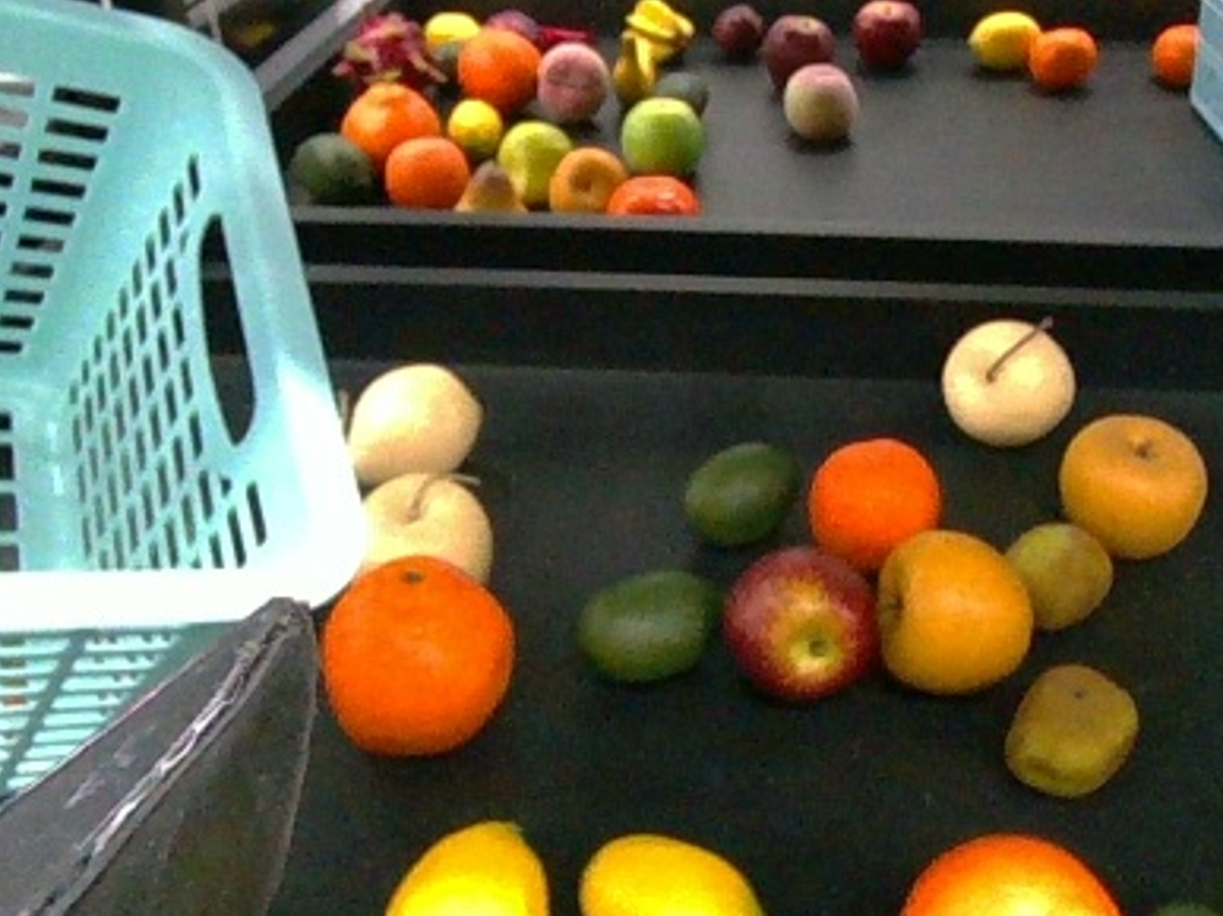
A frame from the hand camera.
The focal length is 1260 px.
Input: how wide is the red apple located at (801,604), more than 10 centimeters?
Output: No
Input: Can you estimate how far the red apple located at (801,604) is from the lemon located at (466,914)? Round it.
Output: I'd say 22 centimeters.
